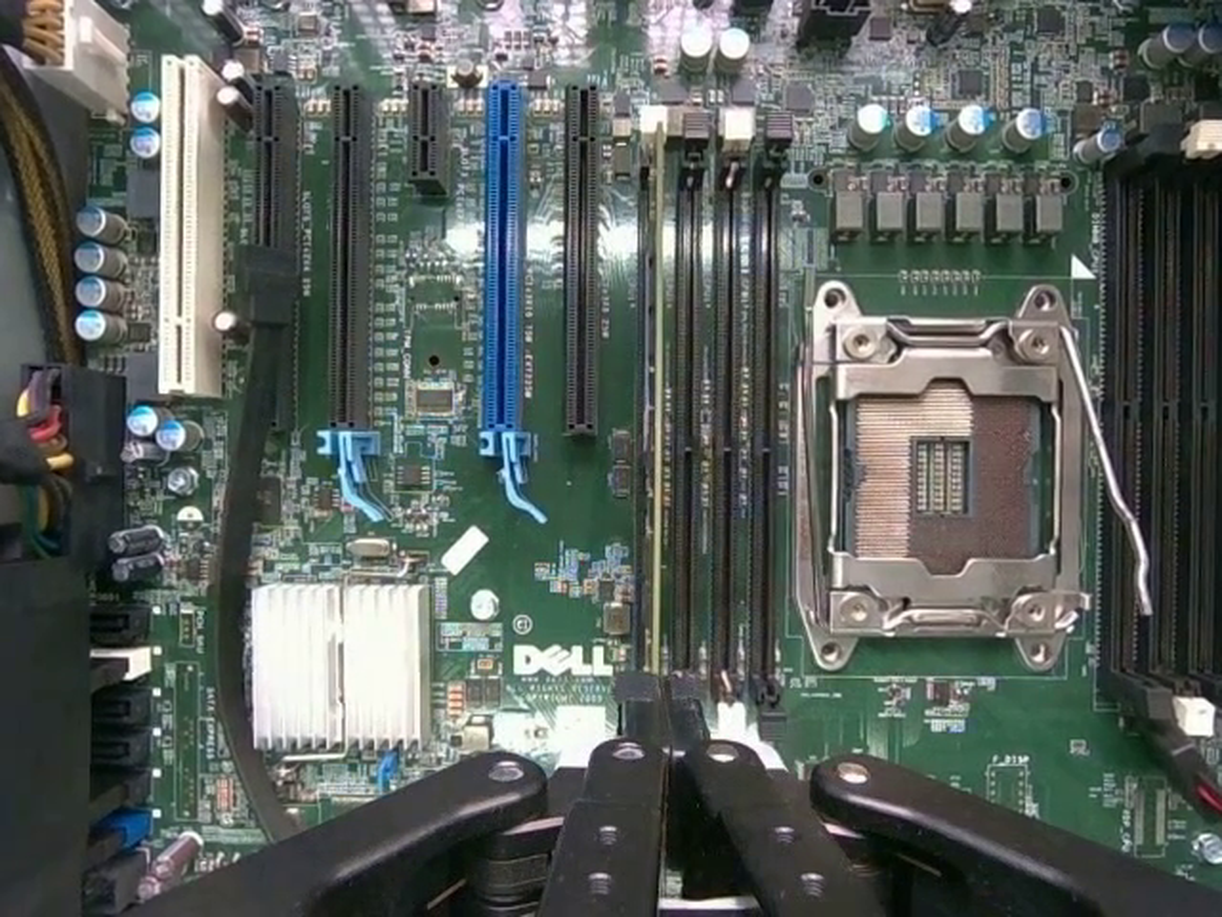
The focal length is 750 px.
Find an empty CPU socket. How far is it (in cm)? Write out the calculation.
Position in the image: (942, 478)
Opposite edges: (940, 319), (940, 635)
Size in the image = 635 − 319 = 316 px
Physical size ≈ 8.3 cm
Distance = focal length × physical size / size in the image = 750 × 8.3 / 316 = 19.7 cm
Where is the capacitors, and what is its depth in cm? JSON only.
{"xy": [972, 123], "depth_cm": 19.3}
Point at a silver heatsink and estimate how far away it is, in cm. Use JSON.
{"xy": [342, 665], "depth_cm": 19.4}
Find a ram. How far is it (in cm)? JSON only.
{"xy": [653, 400], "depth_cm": 19.9}
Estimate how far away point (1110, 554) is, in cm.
19.8
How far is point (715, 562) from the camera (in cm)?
19.9
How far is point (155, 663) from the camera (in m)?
0.20
